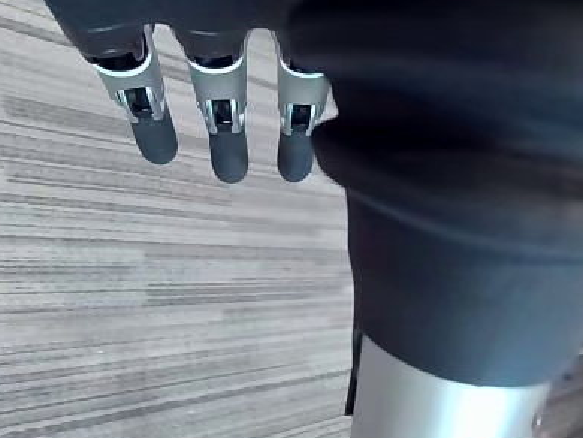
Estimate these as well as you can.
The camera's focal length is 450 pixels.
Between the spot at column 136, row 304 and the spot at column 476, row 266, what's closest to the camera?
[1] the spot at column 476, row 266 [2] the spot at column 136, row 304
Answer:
1
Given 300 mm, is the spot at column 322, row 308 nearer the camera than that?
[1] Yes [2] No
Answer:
2
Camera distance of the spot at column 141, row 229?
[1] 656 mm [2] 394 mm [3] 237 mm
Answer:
1
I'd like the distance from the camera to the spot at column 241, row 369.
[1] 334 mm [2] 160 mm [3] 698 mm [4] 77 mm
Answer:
3
